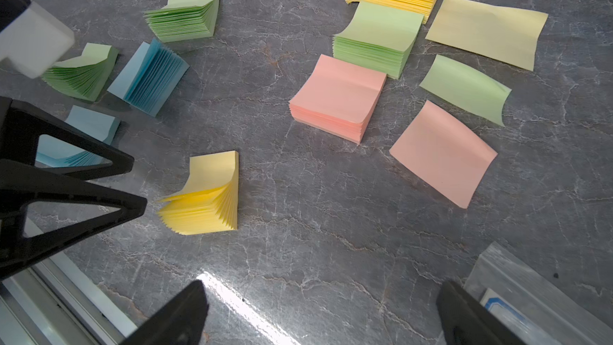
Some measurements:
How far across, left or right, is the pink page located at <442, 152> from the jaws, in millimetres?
Right: 111 millimetres
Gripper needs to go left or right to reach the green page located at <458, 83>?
Right
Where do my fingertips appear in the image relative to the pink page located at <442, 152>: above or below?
Below
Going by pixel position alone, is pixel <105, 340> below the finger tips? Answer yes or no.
Yes
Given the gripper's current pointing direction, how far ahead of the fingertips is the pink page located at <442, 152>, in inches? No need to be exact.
Approximately 5 inches
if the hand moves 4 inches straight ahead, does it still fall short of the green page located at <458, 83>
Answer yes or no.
Yes
